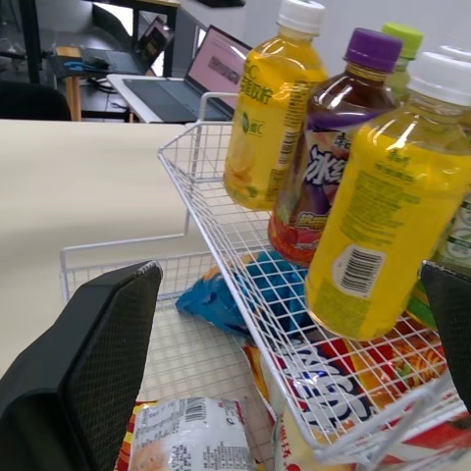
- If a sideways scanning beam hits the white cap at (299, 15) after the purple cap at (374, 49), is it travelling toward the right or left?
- left
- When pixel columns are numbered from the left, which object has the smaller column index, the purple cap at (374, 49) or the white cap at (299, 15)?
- the white cap
